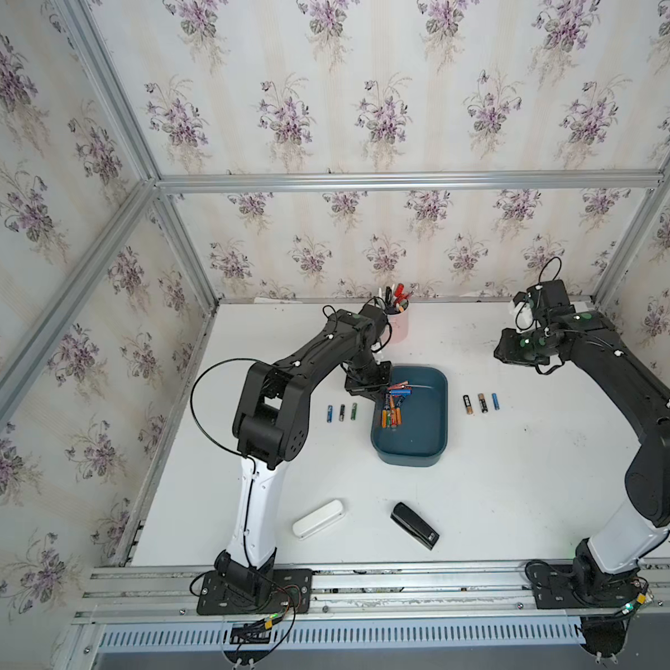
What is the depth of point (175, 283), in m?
1.090
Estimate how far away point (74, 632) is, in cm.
71.4
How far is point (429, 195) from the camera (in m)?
1.028
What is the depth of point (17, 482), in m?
0.631
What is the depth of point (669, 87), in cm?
83.9
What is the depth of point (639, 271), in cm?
110.2
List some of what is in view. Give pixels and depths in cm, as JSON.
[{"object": "white oblong case", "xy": [305, 525], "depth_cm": 79.3}, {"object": "black stapler", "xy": [420, 532], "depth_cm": 78.6}]
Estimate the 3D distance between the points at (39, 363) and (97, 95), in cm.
53.7
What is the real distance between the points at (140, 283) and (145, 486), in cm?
46.1
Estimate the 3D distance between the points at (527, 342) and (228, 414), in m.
0.523
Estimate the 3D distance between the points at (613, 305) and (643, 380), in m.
0.781
